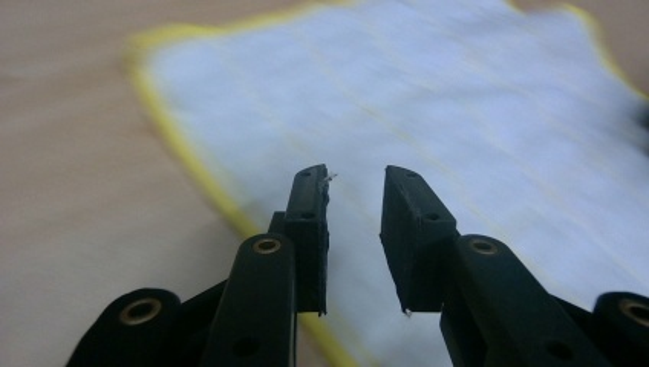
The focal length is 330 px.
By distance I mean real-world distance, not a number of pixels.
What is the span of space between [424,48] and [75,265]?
0.218 meters

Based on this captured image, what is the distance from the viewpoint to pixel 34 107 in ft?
0.482

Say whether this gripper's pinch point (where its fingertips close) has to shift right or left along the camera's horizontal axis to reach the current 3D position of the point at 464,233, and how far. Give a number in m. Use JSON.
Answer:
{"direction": "right", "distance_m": 0.055}

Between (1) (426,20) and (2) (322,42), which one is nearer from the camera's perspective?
(2) (322,42)

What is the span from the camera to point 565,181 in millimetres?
181

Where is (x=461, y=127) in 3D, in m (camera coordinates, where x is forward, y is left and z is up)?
(0.187, -0.077, 0.032)

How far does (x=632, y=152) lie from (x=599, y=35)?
0.396ft

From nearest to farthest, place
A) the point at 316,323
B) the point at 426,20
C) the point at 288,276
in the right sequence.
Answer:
the point at 288,276 → the point at 316,323 → the point at 426,20

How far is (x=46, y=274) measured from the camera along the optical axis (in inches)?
4.58

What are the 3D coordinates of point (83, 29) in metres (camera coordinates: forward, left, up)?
(0.173, 0.127, 0.081)

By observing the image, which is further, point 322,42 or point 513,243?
point 322,42

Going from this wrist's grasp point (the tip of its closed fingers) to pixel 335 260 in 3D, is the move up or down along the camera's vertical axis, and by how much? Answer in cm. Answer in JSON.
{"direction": "down", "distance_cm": 2.4}

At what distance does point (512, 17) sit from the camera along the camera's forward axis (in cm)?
25.5

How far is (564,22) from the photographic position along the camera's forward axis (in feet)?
0.870

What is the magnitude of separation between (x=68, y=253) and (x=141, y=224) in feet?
0.084

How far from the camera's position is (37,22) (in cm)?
17.0

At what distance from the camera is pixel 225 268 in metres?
0.128

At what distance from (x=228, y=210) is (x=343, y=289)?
5.7cm

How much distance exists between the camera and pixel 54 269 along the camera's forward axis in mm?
117

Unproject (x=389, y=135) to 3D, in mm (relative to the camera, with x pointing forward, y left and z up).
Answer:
(175, -34, 26)

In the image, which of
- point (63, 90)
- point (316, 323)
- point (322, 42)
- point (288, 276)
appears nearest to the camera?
point (288, 276)

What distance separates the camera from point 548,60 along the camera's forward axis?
23.5 centimetres

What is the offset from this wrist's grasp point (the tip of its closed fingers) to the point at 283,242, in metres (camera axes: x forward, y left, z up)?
(-0.041, 0.018, -0.005)

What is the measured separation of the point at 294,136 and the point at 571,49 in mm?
230

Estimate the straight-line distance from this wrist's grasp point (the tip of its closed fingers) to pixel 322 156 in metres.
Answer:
0.053

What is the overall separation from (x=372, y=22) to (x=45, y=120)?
189mm

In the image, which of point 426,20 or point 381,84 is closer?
point 381,84
